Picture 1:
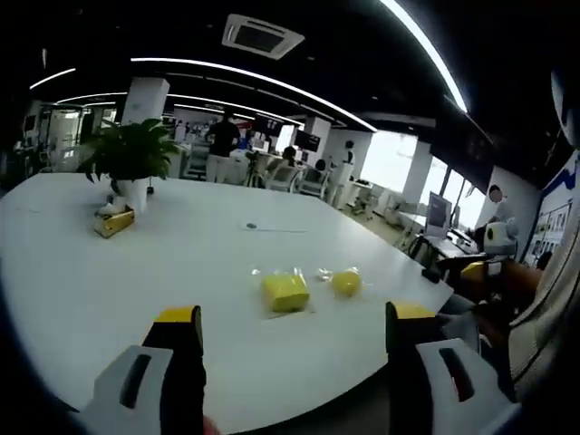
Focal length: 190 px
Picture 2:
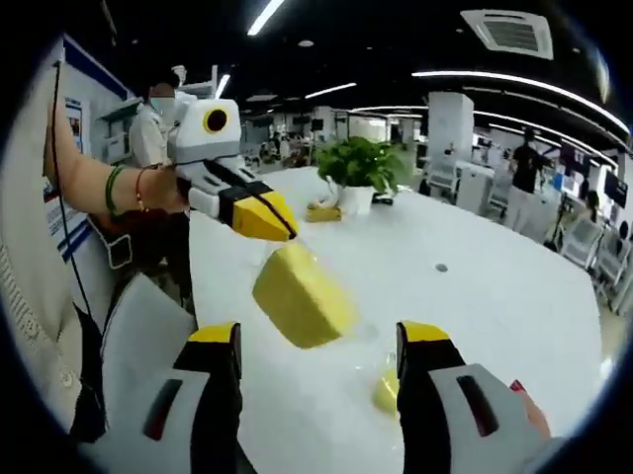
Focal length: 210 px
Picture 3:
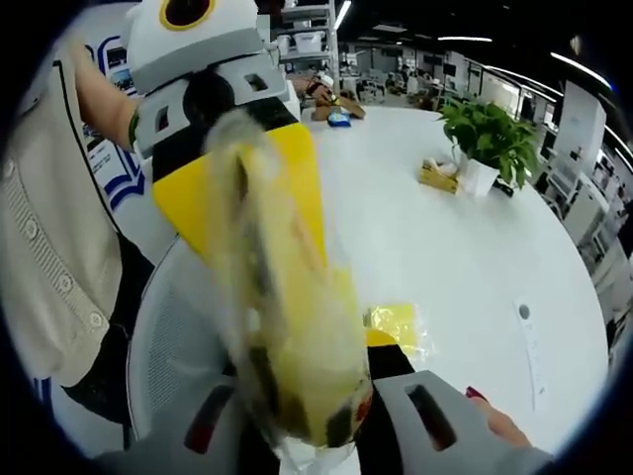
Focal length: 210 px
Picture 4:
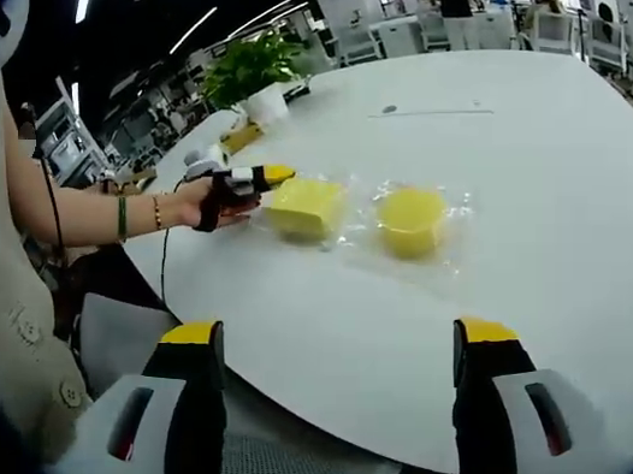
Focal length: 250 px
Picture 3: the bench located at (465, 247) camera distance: 41.8 cm
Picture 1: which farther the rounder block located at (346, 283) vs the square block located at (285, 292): The rounder block
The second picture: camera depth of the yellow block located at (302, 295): 15.1 cm
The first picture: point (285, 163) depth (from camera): 274.5 cm
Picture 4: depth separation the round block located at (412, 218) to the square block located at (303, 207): 8.4 cm
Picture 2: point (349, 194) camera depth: 78.9 cm
